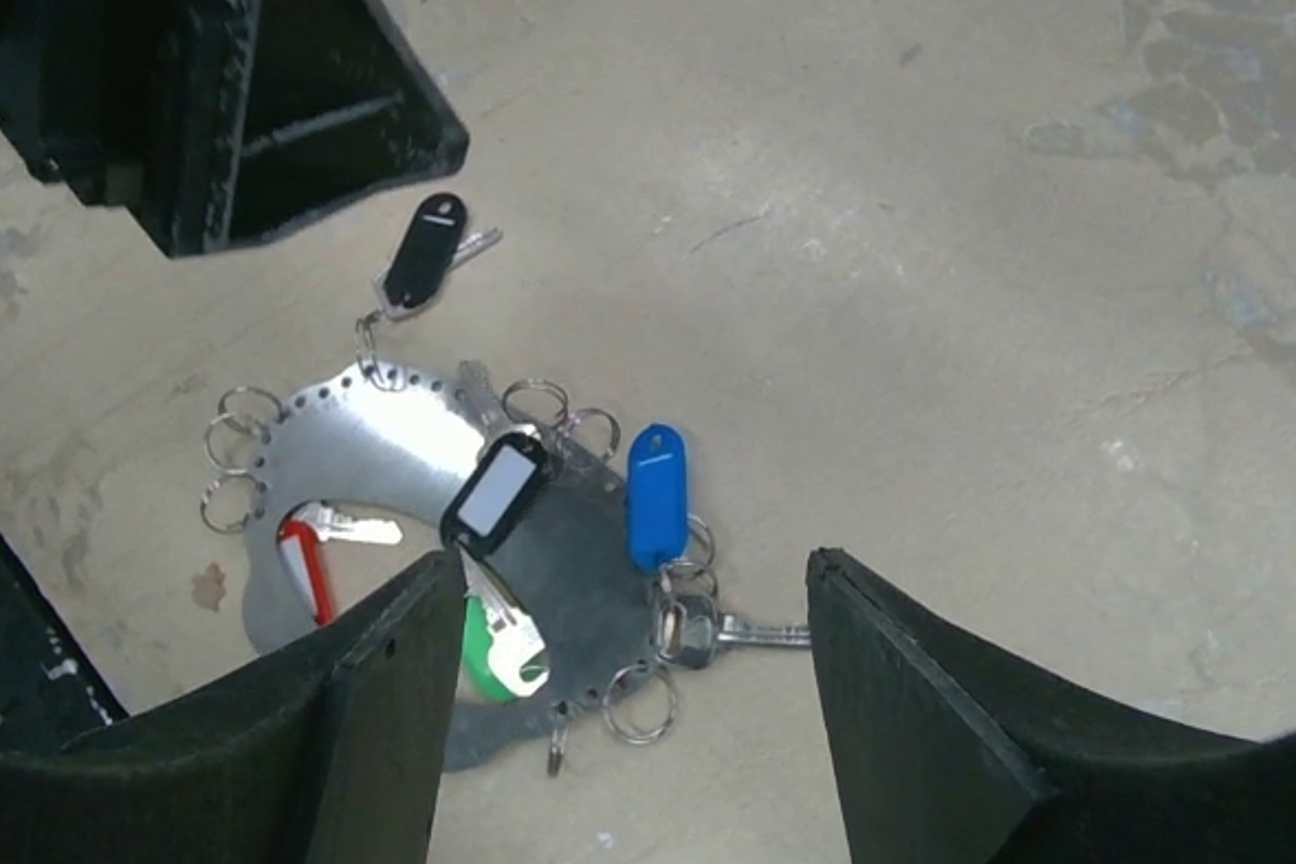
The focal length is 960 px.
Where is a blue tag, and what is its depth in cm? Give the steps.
Position in the image: (654, 460)
Endpoints: (657, 425), (657, 566)
Size in the image = 566 - 425 = 141 px
Real size: about 4.7 cm
Depth = focal length * real size / size in the image = 960 * 4.7 / 141 = 32.0 cm
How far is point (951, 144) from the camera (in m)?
0.339
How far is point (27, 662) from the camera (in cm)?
35.0
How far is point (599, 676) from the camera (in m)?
0.307
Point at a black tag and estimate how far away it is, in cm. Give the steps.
Position in the image: (427, 247)
Endpoints: (399, 308), (455, 196)
Size in the image = sqrt((455 - 399)^2 + (308 - 196)^2) = 125 px
Real size: about 5.0 cm
Depth = focal length * real size / size in the image = 960 * 5.0 / 125 = 38.4 cm
